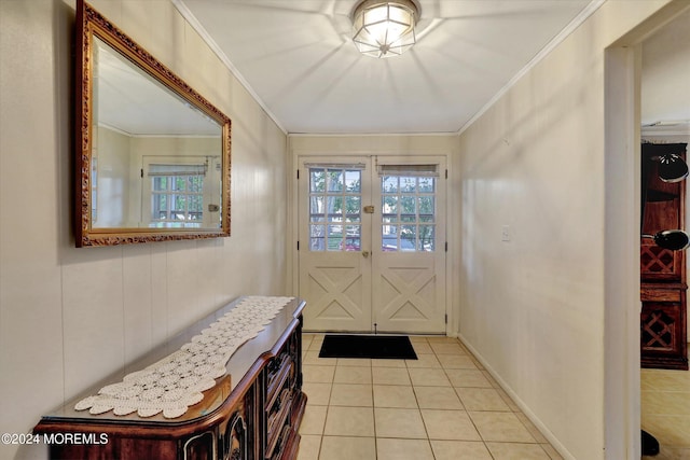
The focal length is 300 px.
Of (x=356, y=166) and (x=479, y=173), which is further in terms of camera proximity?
(x=356, y=166)

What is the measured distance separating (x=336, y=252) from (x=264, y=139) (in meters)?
1.52

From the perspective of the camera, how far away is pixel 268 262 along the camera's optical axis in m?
2.80

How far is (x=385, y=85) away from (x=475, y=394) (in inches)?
97.4

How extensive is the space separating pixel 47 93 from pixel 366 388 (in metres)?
2.47

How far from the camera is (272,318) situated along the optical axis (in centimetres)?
162

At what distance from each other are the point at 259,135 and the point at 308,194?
1.11 metres

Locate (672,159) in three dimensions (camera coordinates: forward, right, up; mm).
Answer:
(1947, 2140, 458)

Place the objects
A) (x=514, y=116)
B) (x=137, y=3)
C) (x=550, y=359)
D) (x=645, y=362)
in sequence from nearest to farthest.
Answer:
(x=137, y=3) < (x=550, y=359) < (x=514, y=116) < (x=645, y=362)

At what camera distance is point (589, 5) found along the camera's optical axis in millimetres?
1442

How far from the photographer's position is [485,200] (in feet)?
8.98

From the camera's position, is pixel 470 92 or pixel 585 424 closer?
pixel 585 424

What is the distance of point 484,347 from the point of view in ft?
9.03

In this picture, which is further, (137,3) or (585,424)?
(585,424)

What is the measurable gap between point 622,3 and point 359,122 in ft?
6.82

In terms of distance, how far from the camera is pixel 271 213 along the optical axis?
289 centimetres

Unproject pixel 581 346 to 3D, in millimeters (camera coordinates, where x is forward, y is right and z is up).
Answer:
(1537, 1222, -601)

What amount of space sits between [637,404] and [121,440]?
2059 millimetres

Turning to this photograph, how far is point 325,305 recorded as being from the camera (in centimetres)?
354

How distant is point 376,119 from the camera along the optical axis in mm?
2986

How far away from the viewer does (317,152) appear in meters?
3.51

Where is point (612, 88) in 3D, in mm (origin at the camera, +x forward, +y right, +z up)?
(1396, 1257, 662)

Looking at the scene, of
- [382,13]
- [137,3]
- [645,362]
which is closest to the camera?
[137,3]
